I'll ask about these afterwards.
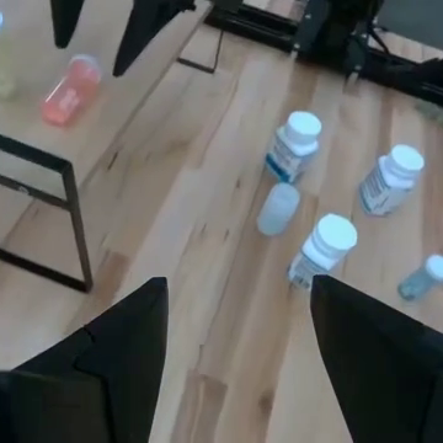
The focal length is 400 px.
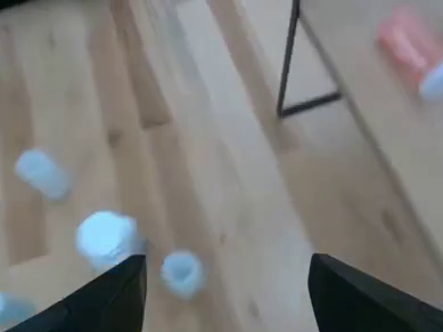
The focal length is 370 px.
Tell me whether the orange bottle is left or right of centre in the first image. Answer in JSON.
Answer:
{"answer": "left"}
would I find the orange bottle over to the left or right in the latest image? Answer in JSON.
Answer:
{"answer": "right"}
